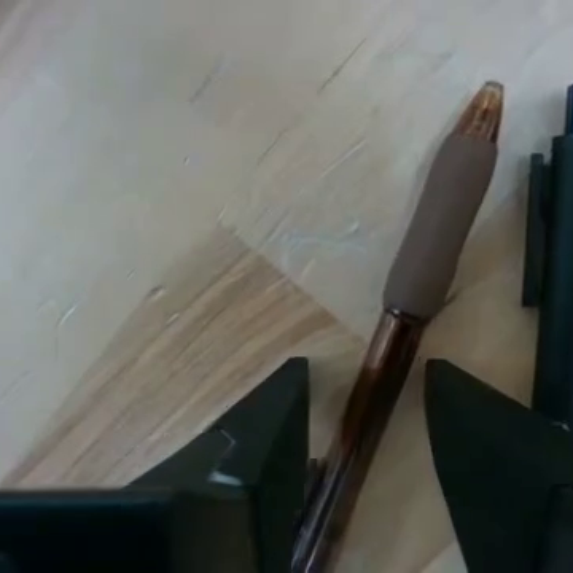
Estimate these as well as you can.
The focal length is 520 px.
- Mirror the photo across its vertical centre line. From the black pen @ (569, 255), which way is the brown pen @ (436, 223) now, left or right?
- right
- Reading the image from left to right, which do you come to first, the black pen @ (569, 255) or the brown pen @ (436, 223)?
- the brown pen
